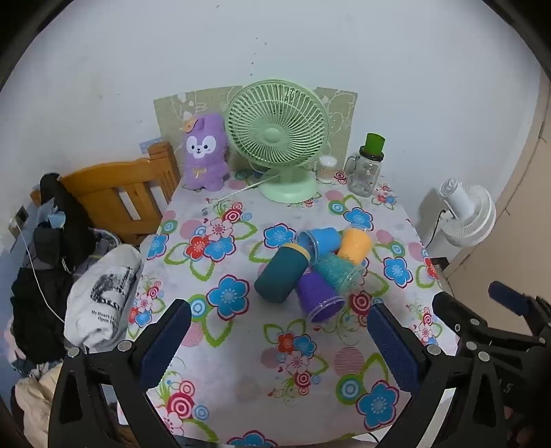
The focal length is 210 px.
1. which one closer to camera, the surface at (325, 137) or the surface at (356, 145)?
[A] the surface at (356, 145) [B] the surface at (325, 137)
B
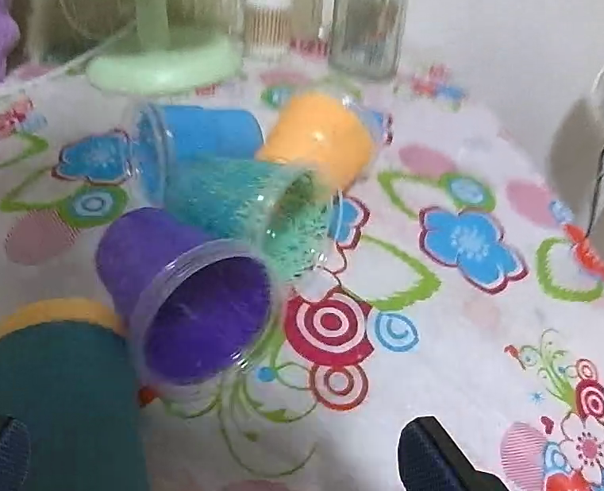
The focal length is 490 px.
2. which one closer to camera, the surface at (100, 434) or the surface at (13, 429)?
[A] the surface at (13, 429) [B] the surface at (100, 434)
A
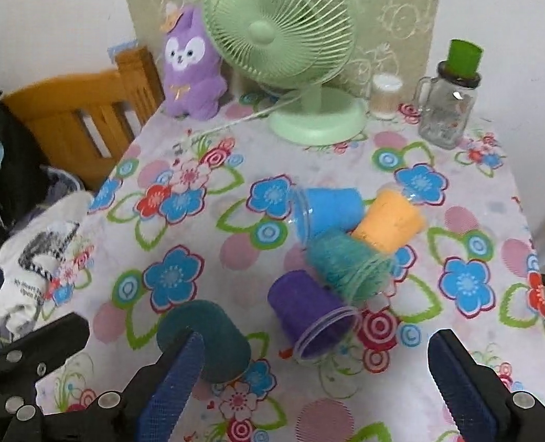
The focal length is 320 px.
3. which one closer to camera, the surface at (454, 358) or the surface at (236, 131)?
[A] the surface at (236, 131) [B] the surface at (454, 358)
B
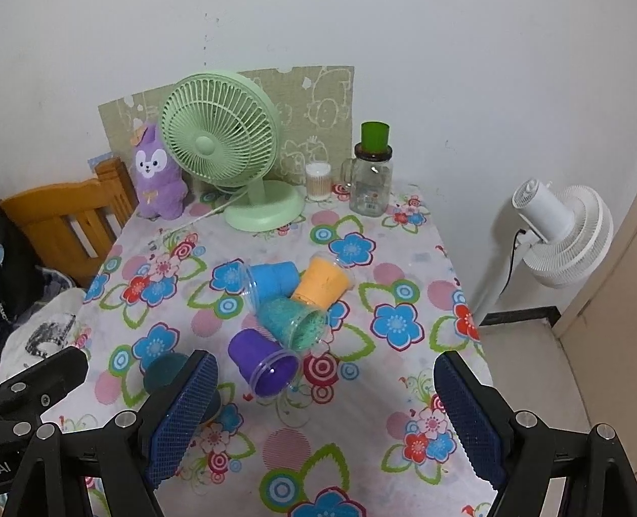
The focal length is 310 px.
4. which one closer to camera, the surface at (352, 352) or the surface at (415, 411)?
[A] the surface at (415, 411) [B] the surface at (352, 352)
A
